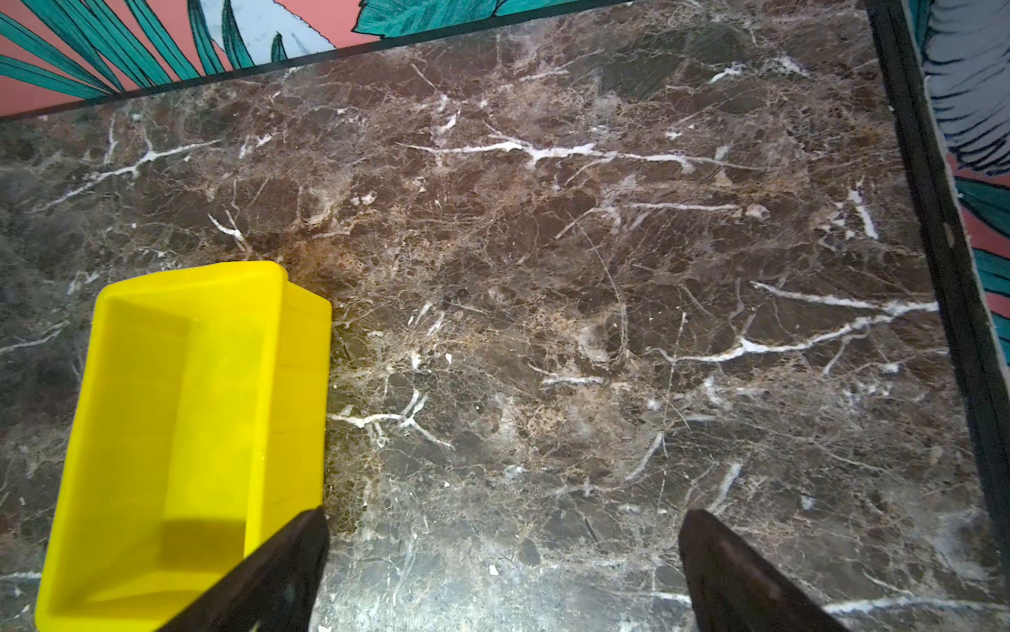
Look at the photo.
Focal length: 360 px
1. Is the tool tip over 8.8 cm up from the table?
Yes
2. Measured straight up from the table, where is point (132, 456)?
About 4.4 cm
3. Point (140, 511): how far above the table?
About 3.1 cm
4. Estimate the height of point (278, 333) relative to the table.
About 7.3 cm
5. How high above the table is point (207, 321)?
About 1.7 cm
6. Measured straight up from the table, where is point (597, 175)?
About 0.0 cm
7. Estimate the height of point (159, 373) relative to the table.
About 3.4 cm
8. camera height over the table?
About 28.7 cm
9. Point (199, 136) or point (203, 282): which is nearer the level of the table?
Point (199, 136)
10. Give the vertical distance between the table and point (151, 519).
About 2.0 cm
